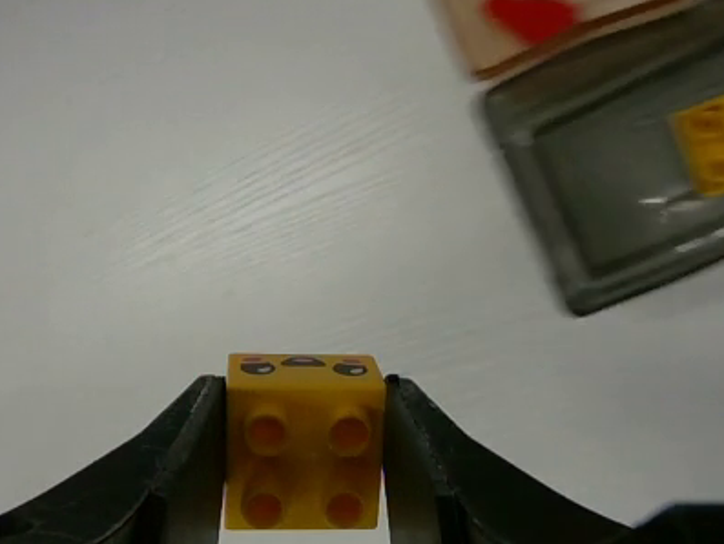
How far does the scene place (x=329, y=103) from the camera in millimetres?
324

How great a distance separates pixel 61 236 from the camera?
0.376m

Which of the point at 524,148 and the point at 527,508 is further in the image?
the point at 524,148

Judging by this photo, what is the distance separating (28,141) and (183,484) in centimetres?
34.2

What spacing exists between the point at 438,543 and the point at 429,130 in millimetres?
248

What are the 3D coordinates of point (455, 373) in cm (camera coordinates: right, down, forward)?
(3.9, 4.3, 31.1)

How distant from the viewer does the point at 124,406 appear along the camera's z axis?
36.8cm

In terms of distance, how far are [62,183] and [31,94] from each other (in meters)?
0.053

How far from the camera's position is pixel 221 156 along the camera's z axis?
342 mm

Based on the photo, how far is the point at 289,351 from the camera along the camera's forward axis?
33.5cm

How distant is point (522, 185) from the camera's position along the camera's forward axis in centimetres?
29.4

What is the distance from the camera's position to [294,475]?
139 millimetres

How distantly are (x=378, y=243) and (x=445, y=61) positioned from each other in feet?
0.268

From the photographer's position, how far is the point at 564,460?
29.8 cm

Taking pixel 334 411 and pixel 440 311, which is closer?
pixel 334 411

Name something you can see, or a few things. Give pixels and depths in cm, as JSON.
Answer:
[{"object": "orange-yellow lego", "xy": [305, 446], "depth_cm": 13.8}]

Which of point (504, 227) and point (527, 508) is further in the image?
point (504, 227)

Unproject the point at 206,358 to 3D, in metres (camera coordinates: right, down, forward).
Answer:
(-0.077, 0.043, 0.350)
